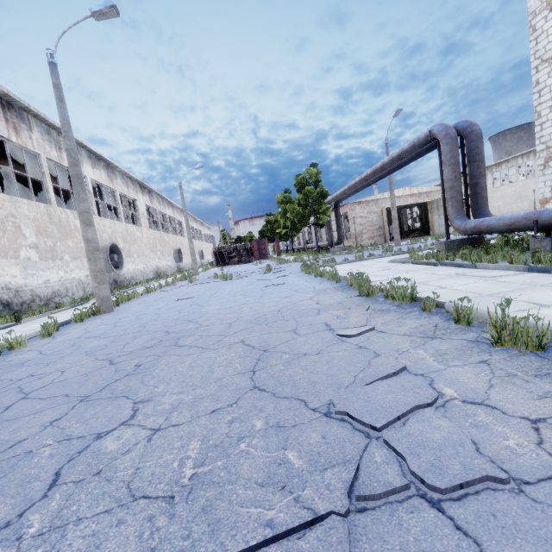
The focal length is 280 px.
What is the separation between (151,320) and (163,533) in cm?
646

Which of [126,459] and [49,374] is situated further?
[49,374]

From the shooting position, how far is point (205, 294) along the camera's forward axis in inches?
429

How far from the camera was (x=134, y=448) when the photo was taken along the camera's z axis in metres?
2.12

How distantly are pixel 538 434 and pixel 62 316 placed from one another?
45.5 feet

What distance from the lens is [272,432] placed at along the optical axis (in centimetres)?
206

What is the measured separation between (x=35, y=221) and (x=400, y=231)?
3960 centimetres

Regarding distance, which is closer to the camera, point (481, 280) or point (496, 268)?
point (481, 280)

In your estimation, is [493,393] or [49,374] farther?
[49,374]

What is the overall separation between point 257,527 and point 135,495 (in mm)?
847

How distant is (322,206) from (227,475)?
29193 millimetres

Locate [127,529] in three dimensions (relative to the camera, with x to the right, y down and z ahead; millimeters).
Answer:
(-790, 1344, 1466)

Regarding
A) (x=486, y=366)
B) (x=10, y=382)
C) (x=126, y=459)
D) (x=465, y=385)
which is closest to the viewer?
(x=126, y=459)

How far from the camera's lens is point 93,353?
496 cm

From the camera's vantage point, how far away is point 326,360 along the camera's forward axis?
317cm

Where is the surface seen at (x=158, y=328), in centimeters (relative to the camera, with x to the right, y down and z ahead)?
(-264, 117, 619)

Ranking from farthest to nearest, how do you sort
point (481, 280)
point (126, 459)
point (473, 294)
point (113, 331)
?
point (113, 331) → point (481, 280) → point (473, 294) → point (126, 459)

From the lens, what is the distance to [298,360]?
326 cm

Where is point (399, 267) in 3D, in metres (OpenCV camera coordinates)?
(4.45, -0.29, 9.92)

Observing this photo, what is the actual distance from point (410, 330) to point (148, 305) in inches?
362

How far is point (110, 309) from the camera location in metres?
9.98

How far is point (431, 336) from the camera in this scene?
3.37 meters

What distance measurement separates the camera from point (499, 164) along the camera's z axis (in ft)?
117
